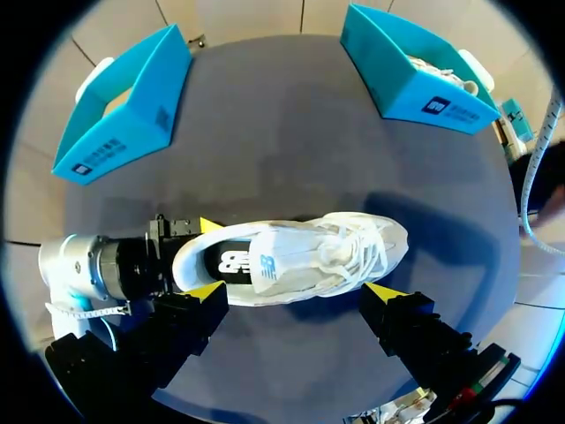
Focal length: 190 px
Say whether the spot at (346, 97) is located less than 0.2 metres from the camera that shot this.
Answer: no
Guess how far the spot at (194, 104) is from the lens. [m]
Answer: 0.286 metres
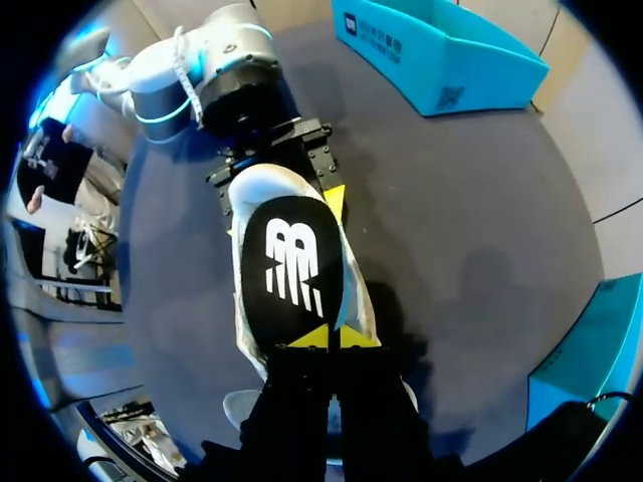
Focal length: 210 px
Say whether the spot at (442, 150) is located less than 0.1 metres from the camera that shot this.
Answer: no
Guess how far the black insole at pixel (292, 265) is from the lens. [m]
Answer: 0.110 metres
